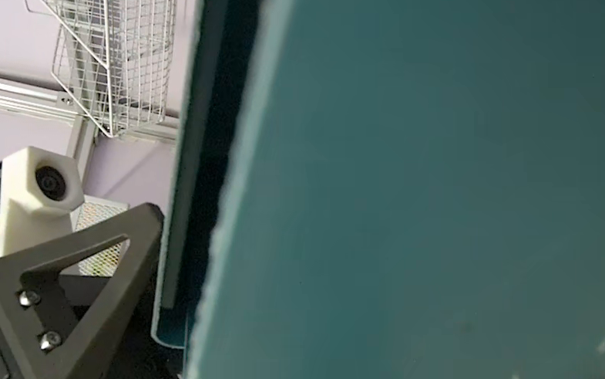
Prompt: Is point (126,287) less than 48 cm away from where the picture was taken?
[a] Yes [b] No
Response: [a]

Prompt: Depth to point (25,213), please.
[a] 9.2 cm [b] 15.8 cm [c] 26.9 cm [d] 5.4 cm
Response: [c]

Prompt: From the camera, how far is point (273,72)?
[a] 2.2 cm [b] 4.3 cm
Response: [b]

Prompt: What's the spatial distance between point (126,287) and point (47,320)?
[a] 1.8 cm [b] 6.6 cm [c] 3.4 cm [d] 12.7 cm
Response: [c]

Prompt: Point (380,146) — depth?
[a] 1.2 cm [b] 4.7 cm [c] 2.4 cm
Response: [b]

Prompt: Work out whether point (73,241) or point (268,73) is the more distant one.
[a] point (73,241) [b] point (268,73)
Response: [a]

